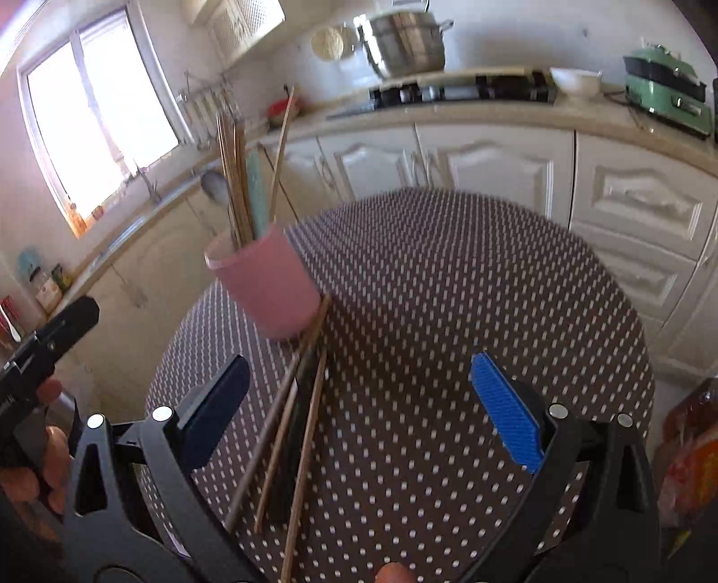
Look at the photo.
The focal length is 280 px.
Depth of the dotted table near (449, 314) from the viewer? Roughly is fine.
10 inches
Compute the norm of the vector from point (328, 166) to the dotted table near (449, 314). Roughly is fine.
35 inches
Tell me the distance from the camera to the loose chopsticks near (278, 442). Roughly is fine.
7 inches
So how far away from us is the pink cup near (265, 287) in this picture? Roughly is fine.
9 inches
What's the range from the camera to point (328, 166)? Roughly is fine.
38 inches
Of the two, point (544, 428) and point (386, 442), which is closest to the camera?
Point (544, 428)
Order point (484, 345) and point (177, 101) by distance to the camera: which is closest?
Point (484, 345)
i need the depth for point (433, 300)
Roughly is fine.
10 inches
